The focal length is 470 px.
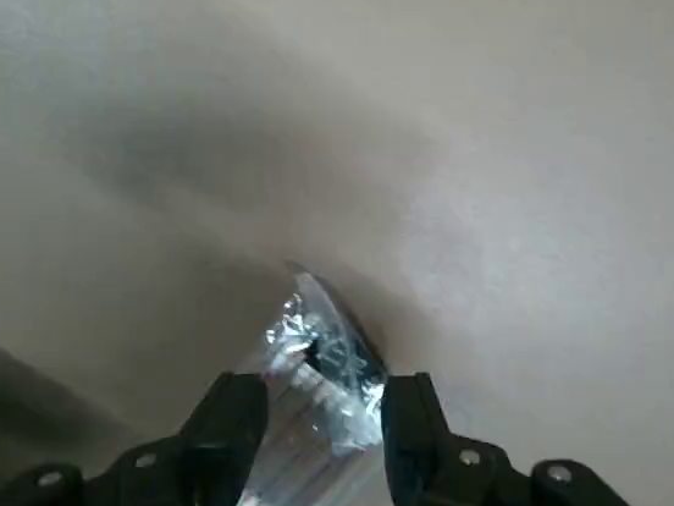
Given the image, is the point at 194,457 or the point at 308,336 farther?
the point at 308,336

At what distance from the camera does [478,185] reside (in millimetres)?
183

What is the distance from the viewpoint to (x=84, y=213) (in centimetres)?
18.5

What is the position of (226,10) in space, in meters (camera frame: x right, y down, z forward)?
(-0.041, -0.090, 0.174)

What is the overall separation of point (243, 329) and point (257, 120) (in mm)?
82

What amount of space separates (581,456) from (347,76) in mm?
187

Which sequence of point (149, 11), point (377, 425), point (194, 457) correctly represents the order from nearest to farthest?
point (194, 457) < point (149, 11) < point (377, 425)

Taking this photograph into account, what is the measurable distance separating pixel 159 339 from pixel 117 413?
0.121 ft

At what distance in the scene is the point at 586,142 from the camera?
18.0 cm

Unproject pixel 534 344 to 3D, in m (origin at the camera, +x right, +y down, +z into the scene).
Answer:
(0.082, 0.038, 0.193)

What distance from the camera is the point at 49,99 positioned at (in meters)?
0.18

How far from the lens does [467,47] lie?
0.17 m

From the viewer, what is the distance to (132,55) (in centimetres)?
17.7

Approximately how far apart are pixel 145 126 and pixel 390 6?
10.2cm

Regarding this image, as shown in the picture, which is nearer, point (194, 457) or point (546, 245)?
point (194, 457)

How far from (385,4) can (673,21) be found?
11.1cm

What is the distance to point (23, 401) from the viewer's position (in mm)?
197

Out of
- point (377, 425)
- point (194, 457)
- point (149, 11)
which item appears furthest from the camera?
point (377, 425)

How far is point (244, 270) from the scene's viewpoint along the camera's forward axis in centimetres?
18.9

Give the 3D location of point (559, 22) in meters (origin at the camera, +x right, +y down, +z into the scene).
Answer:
(0.085, -0.087, 0.174)

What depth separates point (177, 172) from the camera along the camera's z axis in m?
0.18

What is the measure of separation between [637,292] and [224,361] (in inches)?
6.79

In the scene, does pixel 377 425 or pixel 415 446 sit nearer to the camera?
pixel 415 446
